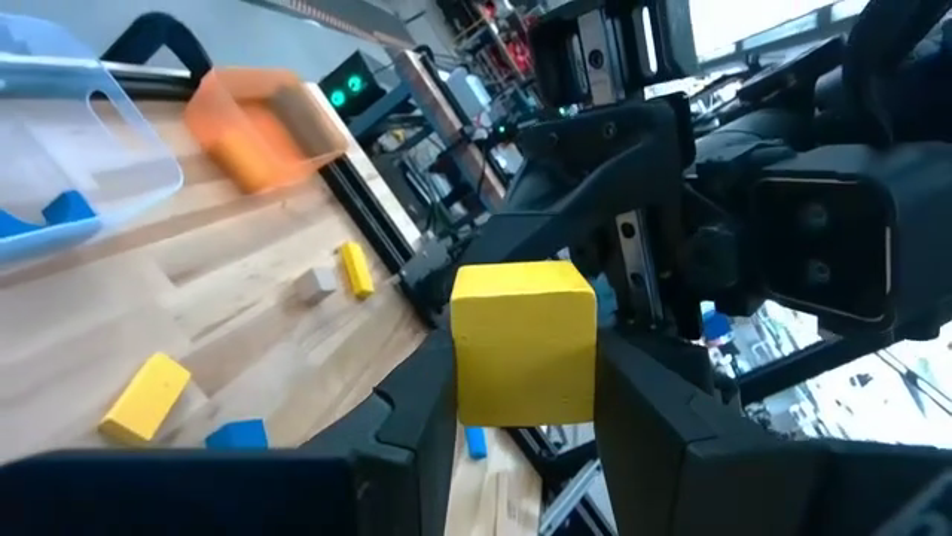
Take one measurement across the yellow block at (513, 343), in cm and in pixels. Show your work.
Real span ≈ 2.8 cm
Edges: (454, 343), (595, 343)
Apparent span = 595 - 454 = 141 px
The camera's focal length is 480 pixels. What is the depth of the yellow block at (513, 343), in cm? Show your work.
Depth = focal length * real span / apparent span = 480 * 2.8 / 141 = 9.5 cm
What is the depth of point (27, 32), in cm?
32.4
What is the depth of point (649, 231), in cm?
18.3
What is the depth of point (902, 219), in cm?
13.8
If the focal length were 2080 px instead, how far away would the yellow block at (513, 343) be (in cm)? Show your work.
Depth = focal length * real span / apparent span = 2080 * 2.8 / 141 = 41.3 cm
